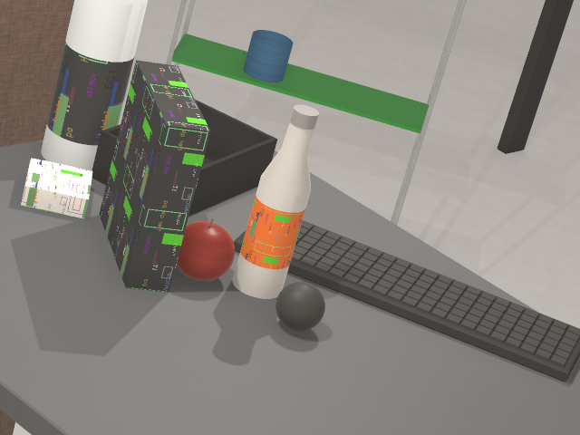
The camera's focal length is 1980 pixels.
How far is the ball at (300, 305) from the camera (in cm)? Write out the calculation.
Physical span ≈ 5.6 cm
Edges: (278, 317), (322, 295)
Span in pixels = √((322 - 278)² + (317 - 295)²) = 49 px
Depth = focal length · physical span / span in pixels = 1980 · 5.6 / 49 = 226.3 cm
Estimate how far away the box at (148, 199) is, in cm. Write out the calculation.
Physical span ≈ 26.7 cm
Edges: (127, 287), (179, 70)
Span in pixels = √((179 - 127)² + (287 - 70)²) = 223 px
Depth = focal length · physical span / span in pixels = 1980 · 26.7 / 223 = 237.1 cm
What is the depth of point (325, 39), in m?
6.053
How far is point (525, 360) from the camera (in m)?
2.327
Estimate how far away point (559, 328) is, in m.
2.409
